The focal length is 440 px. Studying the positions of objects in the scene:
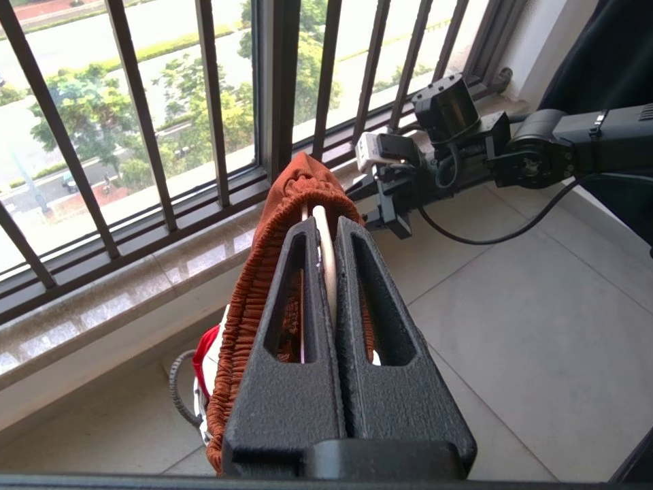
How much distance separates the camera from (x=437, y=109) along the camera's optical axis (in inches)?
19.80

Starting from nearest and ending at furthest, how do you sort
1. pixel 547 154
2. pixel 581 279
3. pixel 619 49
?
pixel 547 154 → pixel 619 49 → pixel 581 279

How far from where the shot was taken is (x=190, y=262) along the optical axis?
3.128ft

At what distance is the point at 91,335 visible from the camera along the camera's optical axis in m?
0.835

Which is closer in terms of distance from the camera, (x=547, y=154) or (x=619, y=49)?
(x=547, y=154)

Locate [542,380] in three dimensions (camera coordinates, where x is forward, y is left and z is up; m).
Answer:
(1.137, -0.534, -0.337)

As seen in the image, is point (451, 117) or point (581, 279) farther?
point (581, 279)

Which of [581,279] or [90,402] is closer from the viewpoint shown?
[90,402]

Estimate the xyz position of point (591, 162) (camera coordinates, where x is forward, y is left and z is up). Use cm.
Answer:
(45.9, -26.1, 8.2)

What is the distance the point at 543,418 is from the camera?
42.41 inches

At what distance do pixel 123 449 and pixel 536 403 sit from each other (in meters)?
0.973

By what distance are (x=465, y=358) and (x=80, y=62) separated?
1.057m

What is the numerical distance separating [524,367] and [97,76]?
1.147m

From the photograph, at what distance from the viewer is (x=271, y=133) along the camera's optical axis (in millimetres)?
950

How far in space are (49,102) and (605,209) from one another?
151.0cm

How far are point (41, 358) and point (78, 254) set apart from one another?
21.5cm

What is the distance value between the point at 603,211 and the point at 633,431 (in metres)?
0.660

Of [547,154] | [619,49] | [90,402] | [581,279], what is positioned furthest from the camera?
[581,279]

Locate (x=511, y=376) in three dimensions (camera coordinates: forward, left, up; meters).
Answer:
(1.137, -0.458, -0.330)

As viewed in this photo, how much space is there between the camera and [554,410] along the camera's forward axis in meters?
1.092

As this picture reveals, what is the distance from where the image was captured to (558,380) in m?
1.142

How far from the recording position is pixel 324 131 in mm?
1030

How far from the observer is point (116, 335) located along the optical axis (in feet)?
2.944
